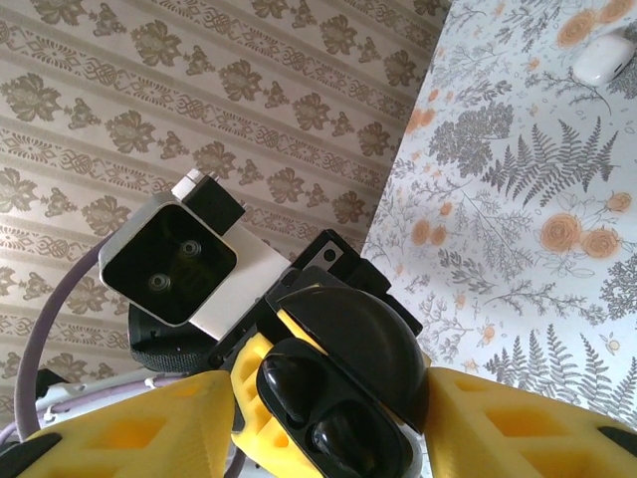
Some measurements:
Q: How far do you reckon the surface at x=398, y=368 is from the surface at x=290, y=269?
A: 9 centimeters
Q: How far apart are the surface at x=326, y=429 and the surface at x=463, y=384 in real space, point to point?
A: 3 centimeters
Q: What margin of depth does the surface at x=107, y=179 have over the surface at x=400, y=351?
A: 53 centimeters
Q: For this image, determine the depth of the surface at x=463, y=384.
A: 8 centimeters
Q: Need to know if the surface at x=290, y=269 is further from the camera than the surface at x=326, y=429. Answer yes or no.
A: yes
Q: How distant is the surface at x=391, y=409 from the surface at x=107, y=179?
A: 66 centimeters
